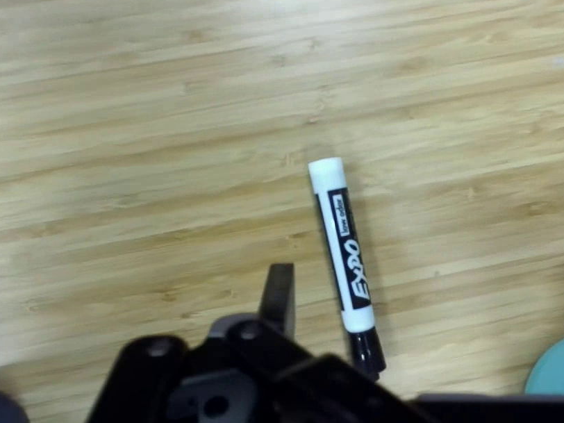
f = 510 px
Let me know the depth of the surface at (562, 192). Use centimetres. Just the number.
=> 28.3
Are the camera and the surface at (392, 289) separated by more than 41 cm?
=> No
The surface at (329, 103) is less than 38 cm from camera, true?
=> Yes
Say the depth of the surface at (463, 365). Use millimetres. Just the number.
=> 284
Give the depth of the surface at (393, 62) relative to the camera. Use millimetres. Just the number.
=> 283
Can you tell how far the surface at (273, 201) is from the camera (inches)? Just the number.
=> 11.2
